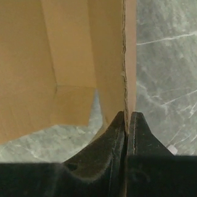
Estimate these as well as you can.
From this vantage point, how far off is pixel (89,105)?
38.9 cm
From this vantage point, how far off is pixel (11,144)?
39.6 cm
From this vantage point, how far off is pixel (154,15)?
41.7 cm
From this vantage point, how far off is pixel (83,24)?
34.2 cm
